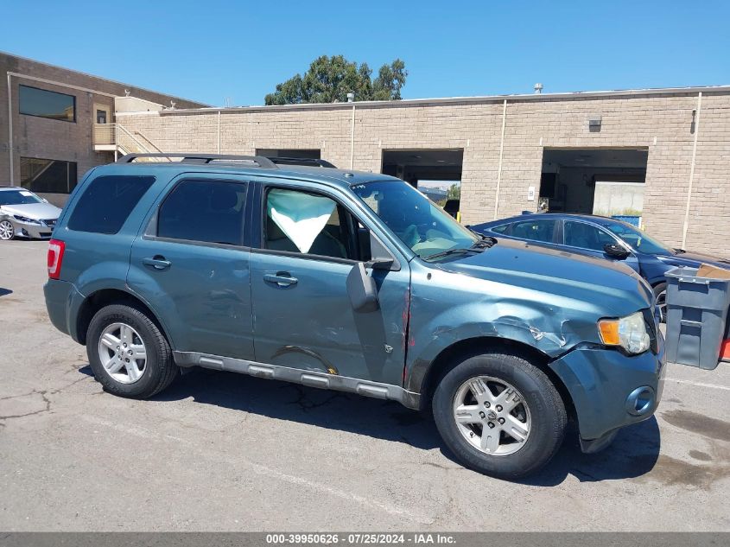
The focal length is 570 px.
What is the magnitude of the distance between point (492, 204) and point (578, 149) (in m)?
3.23

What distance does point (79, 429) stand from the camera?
4.29 m

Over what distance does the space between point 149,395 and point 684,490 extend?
4.04 meters

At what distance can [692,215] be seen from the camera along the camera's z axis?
55.2 feet

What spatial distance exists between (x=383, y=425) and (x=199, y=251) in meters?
1.99

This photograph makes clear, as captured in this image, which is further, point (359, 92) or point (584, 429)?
point (359, 92)

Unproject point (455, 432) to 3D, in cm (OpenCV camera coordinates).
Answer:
(60, 105, 381)

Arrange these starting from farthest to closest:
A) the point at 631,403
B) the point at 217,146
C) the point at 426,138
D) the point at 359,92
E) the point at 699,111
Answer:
the point at 359,92 > the point at 217,146 > the point at 426,138 > the point at 699,111 > the point at 631,403

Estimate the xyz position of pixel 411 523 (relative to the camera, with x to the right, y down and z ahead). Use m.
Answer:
(0.26, 1.39, 3.20)

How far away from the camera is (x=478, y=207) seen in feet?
64.8

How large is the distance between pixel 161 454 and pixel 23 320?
4.74 meters

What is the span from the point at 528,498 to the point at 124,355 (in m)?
3.38

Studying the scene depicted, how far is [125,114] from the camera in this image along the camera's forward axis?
92.1 ft

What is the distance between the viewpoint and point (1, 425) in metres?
4.29

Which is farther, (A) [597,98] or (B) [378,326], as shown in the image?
(A) [597,98]

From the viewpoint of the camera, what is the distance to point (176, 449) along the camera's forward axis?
4.00 metres

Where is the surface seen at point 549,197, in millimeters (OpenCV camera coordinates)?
(8787, -3630, 27453)

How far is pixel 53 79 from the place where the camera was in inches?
1081

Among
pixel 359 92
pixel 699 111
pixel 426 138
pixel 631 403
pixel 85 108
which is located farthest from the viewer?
pixel 359 92

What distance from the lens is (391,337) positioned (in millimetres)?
3887

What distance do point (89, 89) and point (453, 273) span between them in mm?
30644

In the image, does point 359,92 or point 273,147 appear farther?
point 359,92

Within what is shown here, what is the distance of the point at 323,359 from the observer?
4125 mm
